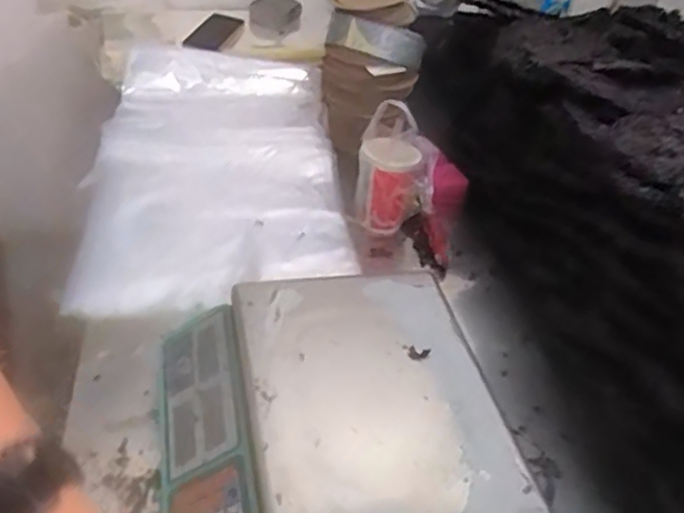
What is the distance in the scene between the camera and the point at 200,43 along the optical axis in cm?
136.2

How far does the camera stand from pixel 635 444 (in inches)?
25.25

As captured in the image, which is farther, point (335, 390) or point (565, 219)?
point (565, 219)

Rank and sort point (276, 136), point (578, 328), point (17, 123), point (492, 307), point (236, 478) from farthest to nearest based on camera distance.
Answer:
point (17, 123), point (276, 136), point (492, 307), point (578, 328), point (236, 478)

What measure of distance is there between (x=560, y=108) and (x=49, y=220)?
4.084 ft

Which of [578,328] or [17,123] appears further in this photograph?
[17,123]

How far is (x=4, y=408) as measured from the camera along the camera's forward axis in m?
0.35

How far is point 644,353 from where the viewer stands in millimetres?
671

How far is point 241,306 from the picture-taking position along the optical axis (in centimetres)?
67.1

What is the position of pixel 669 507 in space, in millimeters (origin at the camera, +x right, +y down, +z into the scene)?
(299, 229, 594)

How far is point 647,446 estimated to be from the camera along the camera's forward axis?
0.63 meters

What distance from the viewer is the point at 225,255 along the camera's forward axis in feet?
2.87

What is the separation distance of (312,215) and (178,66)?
1.676 ft

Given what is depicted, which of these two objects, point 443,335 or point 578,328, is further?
point 578,328

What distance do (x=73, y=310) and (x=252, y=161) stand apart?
39.9 cm

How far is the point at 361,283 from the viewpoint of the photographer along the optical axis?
0.72 metres

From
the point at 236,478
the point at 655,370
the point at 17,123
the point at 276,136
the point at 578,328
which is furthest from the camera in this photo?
the point at 17,123

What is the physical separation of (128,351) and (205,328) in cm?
10.7

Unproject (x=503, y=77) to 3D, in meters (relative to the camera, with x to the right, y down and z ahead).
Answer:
(0.231, -0.255, 0.927)

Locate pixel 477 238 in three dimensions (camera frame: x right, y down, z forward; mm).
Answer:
(197, -26, 949)

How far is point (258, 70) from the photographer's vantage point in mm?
1287

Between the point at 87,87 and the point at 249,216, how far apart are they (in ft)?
2.52

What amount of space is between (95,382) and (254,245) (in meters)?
0.28
